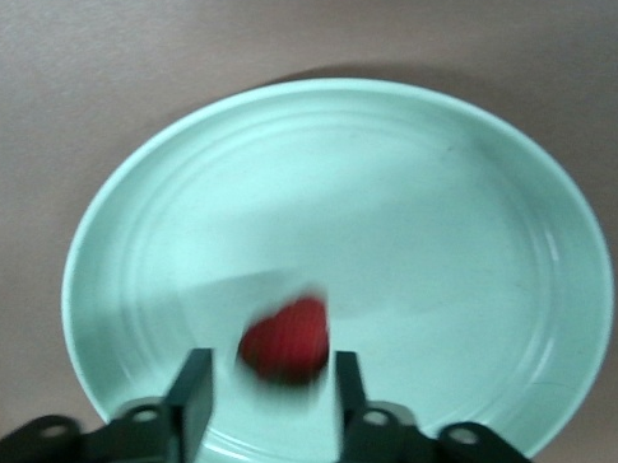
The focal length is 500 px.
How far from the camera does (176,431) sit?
0.123 meters

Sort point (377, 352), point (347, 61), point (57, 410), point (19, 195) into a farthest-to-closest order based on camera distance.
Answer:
point (57, 410) > point (377, 352) > point (19, 195) > point (347, 61)

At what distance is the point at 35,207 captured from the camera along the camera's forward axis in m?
0.190

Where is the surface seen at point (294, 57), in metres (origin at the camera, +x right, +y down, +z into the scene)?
(-0.005, -0.058, 0.163)

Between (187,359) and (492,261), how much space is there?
11.8 cm

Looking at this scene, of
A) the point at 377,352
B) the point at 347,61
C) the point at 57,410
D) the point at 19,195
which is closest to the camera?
the point at 347,61

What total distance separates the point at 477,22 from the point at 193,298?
14.7 cm

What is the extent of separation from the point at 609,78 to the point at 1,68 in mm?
208

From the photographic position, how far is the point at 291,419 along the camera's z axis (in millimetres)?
230

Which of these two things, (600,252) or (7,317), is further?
(7,317)

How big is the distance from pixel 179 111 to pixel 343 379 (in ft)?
0.346

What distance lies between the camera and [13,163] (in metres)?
0.182

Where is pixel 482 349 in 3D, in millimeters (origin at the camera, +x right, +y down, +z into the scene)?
(72, 49, 208)

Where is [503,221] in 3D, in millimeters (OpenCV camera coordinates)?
(71, -4, 181)

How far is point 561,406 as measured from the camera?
0.652ft

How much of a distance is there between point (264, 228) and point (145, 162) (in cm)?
5.1

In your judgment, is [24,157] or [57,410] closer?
[24,157]

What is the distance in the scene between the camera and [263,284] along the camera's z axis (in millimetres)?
199

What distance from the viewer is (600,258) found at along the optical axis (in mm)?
167

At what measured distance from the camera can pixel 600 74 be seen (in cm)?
16.4

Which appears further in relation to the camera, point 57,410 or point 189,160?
point 57,410

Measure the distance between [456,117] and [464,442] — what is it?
0.303 ft

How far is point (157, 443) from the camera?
0.107 m
